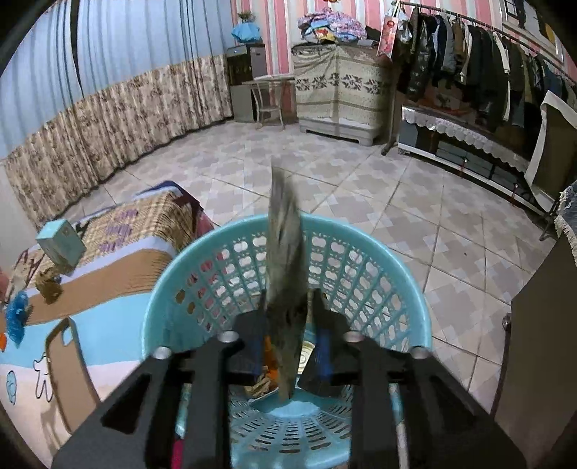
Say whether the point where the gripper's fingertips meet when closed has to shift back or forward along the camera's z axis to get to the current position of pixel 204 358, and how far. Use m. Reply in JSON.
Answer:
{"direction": "back", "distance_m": 0.068}

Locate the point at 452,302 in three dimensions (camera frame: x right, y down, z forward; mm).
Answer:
(608, 246, 641)

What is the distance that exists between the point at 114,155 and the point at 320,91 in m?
2.10

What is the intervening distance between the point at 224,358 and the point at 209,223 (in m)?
0.48

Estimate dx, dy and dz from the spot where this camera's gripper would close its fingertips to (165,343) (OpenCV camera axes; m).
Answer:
(-0.112, 0.058, 0.031)

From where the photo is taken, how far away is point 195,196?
1.24 m

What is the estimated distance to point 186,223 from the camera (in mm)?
374

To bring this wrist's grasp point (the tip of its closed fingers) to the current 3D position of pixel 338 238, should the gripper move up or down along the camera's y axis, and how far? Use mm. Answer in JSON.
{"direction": "up", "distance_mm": 35}

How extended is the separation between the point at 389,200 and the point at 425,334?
1.09m

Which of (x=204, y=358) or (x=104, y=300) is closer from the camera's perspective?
(x=204, y=358)

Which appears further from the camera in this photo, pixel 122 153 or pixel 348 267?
pixel 122 153

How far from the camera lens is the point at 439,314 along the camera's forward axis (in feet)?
2.04

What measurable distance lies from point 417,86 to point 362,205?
95.3 cm

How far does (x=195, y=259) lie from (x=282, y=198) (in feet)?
0.56

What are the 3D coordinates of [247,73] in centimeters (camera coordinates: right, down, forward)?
(-47.9, -187.1, 201.3)

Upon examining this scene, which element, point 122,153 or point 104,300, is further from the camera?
point 122,153

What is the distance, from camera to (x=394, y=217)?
100.1cm

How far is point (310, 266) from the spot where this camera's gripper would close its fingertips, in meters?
0.15

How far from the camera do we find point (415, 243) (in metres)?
0.87

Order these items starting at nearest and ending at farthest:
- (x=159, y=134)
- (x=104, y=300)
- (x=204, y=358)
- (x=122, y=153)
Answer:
(x=204, y=358) < (x=104, y=300) < (x=122, y=153) < (x=159, y=134)

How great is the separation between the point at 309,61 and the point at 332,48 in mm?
244

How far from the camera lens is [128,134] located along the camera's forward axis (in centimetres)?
169.5

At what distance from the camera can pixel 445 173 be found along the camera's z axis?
1.34 metres

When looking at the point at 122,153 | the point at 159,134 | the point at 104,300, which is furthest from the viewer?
the point at 159,134

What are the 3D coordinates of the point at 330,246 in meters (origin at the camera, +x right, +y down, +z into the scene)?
(0.046, 0.011, 0.249)

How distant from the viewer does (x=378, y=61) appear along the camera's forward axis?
1149 millimetres

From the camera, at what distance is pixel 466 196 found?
112.9cm
